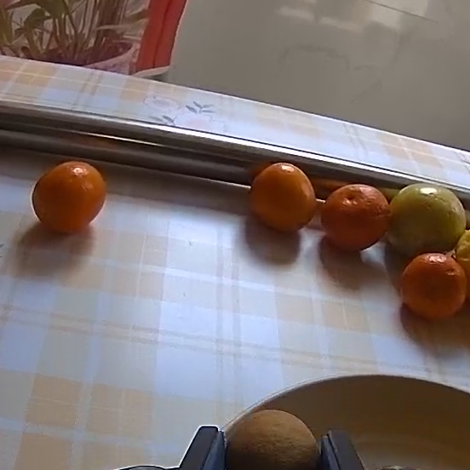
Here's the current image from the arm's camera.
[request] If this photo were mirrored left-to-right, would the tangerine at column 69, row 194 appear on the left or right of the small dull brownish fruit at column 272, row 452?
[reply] Right.
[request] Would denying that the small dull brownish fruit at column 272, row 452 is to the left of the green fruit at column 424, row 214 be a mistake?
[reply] Yes.
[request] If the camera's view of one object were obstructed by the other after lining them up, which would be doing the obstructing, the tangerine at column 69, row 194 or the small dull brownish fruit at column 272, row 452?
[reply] The small dull brownish fruit.
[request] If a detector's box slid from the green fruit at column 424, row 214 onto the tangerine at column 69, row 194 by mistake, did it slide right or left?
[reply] Left.
